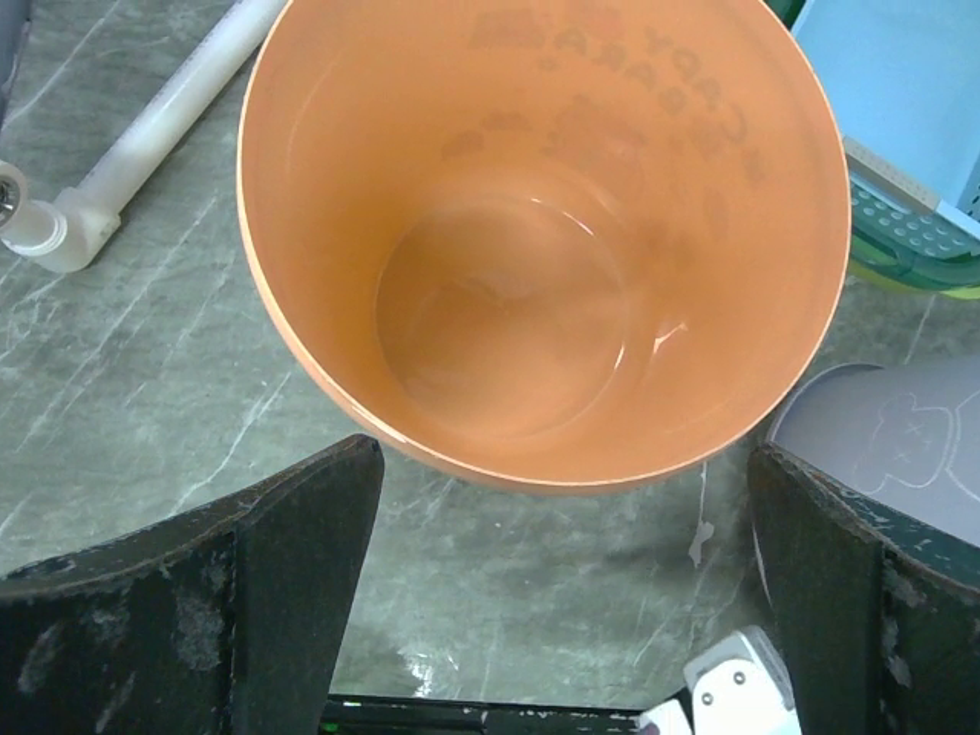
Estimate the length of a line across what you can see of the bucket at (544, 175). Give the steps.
Physical span ~ 22.7 cm
Edge pixels: (245, 247), (847, 247)
Span in the image = 847 - 245 = 602 px
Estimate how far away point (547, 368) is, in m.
0.484
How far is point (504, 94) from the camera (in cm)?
38.8
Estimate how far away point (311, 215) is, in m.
0.296
